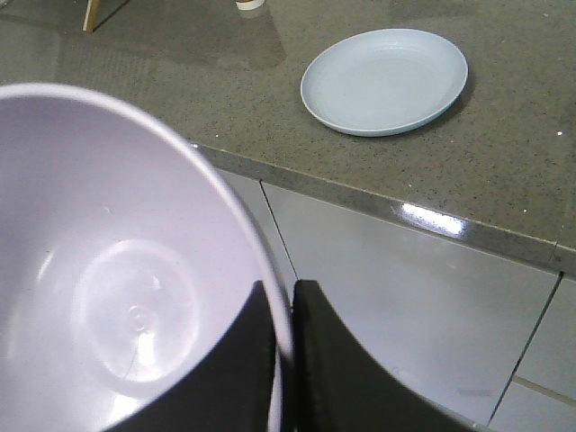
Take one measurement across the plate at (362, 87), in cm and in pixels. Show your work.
True size ≈ 22.4 cm
Edges: (303, 102), (465, 62)
Apparent size = √((465 − 303)² + (102 − 62)²) = 167 px
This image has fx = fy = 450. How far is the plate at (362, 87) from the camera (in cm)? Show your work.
Depth = focal length × true size / apparent size = 450 × 22.4 / 167 = 60.4 cm
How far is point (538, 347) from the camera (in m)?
0.631
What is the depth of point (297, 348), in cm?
9.6
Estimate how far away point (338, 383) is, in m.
0.071
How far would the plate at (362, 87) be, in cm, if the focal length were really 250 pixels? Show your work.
Depth = focal length × true size / apparent size = 250 × 22.4 / 167 = 33.5 cm
